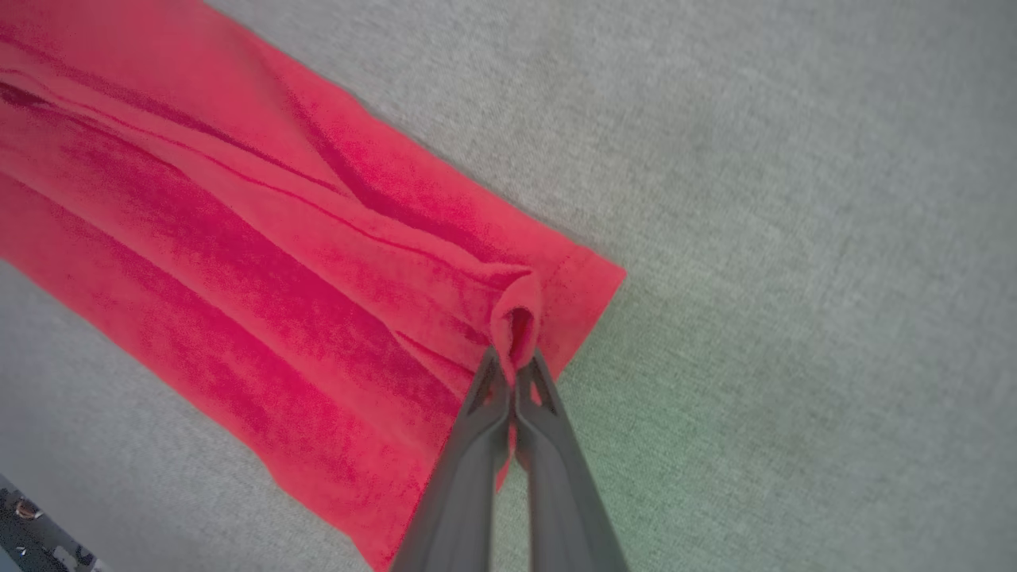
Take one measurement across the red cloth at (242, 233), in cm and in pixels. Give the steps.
Actual span ≈ 13.0 cm
Opposite edges: (138, 358), (354, 100)
Apparent span = sqrt((354 - 138)^2 + (358 - 100)^2) = 336 px
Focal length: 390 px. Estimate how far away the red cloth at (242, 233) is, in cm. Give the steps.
Depth = focal length * actual span / apparent span = 390 * 13.0 / 336 = 15.1 cm
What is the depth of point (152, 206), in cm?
14.7
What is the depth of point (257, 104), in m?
0.143
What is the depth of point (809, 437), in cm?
12.5
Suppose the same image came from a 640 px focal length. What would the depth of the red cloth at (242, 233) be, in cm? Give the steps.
Depth = focal length * actual span / apparent span = 640 * 13.0 / 336 = 24.8 cm
